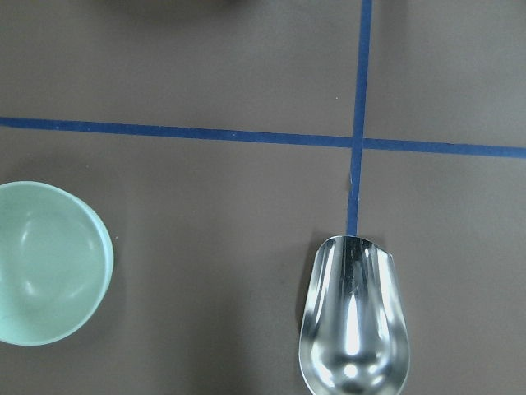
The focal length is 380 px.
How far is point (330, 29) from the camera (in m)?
0.36
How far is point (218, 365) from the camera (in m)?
0.36
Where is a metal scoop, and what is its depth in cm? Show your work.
Position in the image: (354, 325)
Endpoints: (302, 315), (402, 315)
Size in the image = 402 - 302 = 100 px
Physical size ≈ 9.1 cm
Depth = focal length × physical size / size in the image = 380 × 9.1 / 100 = 34.6 cm
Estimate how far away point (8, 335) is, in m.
0.33
